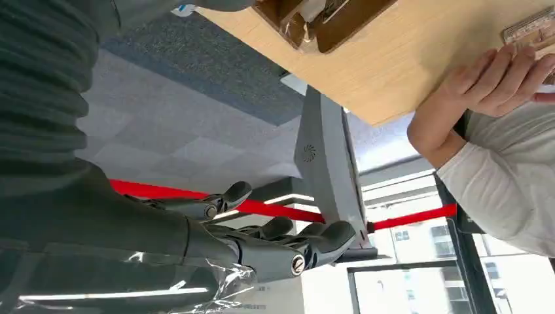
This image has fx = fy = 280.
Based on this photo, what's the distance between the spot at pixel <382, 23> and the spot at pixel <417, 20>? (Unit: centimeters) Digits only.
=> 5.1
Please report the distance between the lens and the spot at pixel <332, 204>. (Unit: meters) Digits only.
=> 1.281
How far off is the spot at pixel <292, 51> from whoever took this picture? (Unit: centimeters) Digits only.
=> 40.6
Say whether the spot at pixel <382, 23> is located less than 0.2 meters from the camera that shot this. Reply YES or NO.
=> NO
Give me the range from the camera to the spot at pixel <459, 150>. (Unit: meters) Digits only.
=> 0.658
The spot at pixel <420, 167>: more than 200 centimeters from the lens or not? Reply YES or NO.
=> YES
